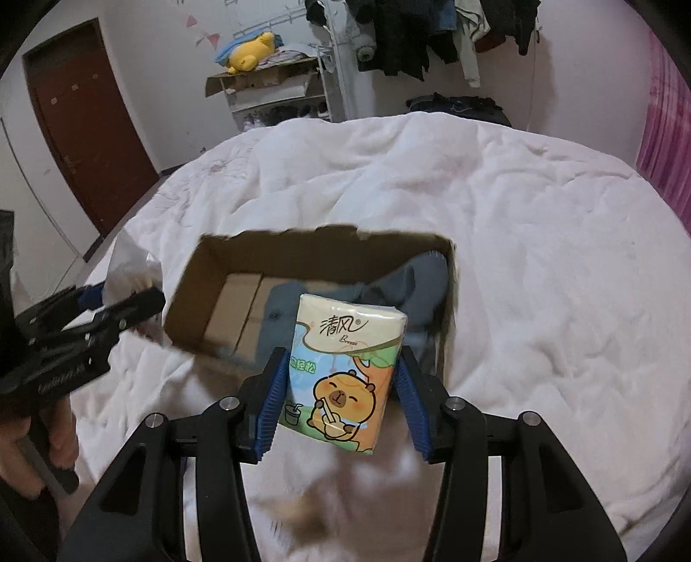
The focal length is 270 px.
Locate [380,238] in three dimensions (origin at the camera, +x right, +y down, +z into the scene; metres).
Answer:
(0.028, -0.036, 0.200)

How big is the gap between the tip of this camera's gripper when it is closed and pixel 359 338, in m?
0.033

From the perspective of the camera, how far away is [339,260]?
232 mm

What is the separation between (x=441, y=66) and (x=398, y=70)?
0.459 meters

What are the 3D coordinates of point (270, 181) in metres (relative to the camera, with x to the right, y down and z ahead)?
(-0.149, -0.210, 0.496)

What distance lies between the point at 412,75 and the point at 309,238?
4.799ft

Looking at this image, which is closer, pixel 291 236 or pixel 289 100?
pixel 291 236

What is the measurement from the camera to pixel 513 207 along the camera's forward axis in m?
0.365

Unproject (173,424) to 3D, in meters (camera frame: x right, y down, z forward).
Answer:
(-0.055, 0.045, 0.064)

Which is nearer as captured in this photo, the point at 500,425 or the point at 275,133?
the point at 500,425

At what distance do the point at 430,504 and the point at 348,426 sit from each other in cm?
15.4

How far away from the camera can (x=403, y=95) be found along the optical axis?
4.675ft

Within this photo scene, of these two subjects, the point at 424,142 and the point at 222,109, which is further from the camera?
the point at 222,109

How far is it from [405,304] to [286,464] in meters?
0.162

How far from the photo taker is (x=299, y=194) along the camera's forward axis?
43.7 cm

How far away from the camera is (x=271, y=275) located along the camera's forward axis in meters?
0.281

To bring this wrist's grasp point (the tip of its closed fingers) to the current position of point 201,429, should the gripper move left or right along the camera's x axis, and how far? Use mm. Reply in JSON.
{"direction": "left", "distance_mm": 41}

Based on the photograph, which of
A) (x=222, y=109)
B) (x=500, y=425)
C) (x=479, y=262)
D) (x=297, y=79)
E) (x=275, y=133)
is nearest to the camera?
(x=500, y=425)

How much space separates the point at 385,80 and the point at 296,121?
1.298 meters

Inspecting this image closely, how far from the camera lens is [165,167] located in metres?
2.521

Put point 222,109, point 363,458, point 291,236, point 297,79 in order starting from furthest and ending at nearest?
point 222,109
point 297,79
point 291,236
point 363,458

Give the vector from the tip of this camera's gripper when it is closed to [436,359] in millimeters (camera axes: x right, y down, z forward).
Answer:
(60, 12, 35)

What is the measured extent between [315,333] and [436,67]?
1.864 m

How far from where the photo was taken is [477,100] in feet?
4.104

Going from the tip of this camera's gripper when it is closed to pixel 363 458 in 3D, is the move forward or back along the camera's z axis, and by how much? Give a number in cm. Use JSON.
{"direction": "forward", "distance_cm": 5.4}

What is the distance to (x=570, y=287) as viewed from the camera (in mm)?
256

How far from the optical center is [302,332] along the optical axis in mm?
107
